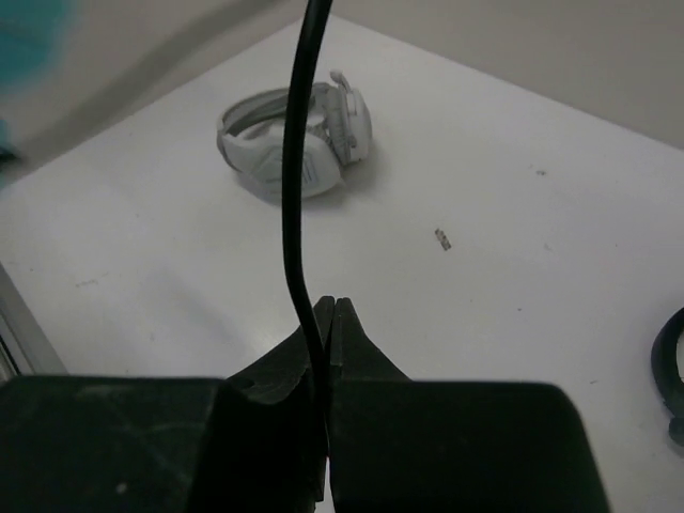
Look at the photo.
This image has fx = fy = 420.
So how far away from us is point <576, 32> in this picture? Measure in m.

About 0.527 m.

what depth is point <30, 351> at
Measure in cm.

I'd estimate 44.9 cm.

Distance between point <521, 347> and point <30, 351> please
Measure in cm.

Approximately 51.3 cm.

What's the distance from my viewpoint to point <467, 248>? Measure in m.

Depth: 0.472 m.

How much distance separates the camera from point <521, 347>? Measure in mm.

400 mm from the camera.

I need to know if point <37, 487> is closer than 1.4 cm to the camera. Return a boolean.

False

